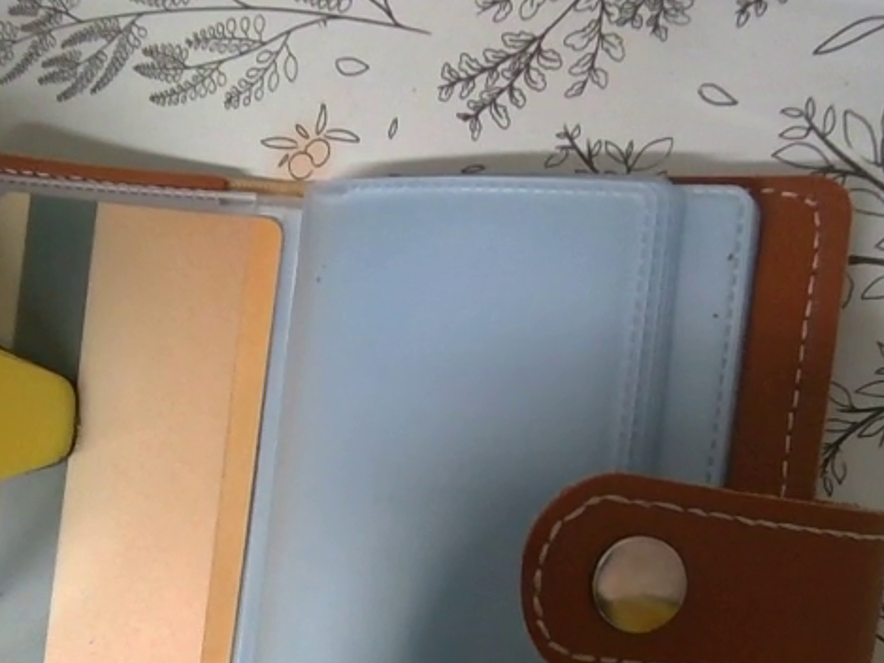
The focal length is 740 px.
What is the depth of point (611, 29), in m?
0.110
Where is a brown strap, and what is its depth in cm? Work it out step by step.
Position in the image: (775, 622)
Endpoints: (525, 567), (877, 617)
Size in pixels = √((877 − 525)² + (617 − 567)²) = 356 px
True size ≈ 3.8 cm
Distance from the camera = focal length × true size / size in pixels = 740 × 3.8 / 356 = 7.9 cm
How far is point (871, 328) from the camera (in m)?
0.097
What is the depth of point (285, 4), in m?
0.132
